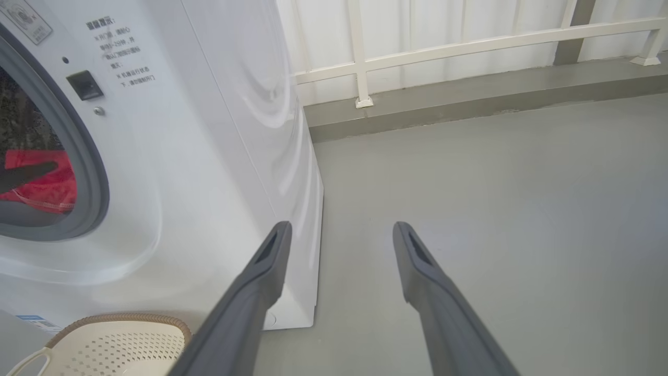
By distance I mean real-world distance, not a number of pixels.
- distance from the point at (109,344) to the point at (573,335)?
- around 76.3 centimeters
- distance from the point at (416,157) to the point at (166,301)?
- around 69.6 centimeters
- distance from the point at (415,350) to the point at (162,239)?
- around 39.3 centimeters
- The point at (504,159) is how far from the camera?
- around 70.1 centimeters
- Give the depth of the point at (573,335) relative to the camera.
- around 36.4 centimeters
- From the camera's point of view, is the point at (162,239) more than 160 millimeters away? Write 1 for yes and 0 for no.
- 1
